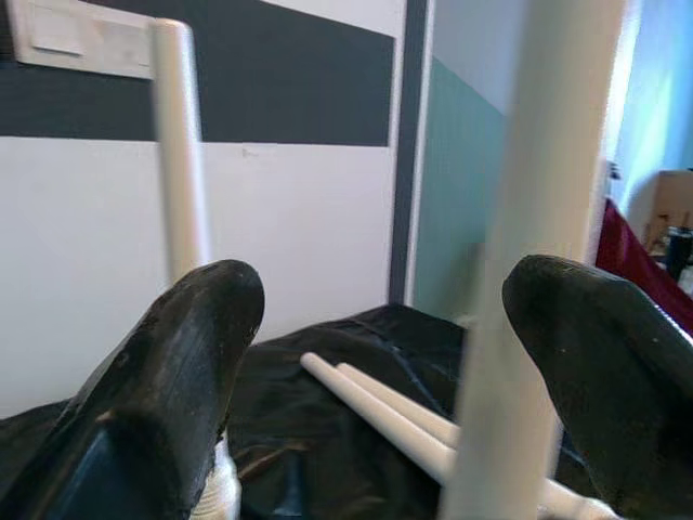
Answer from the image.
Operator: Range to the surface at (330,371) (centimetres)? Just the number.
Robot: 69.8
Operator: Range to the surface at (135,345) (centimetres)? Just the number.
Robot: 6.4
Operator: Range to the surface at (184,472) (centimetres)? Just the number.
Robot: 6.4
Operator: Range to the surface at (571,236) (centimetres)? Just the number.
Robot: 10.7
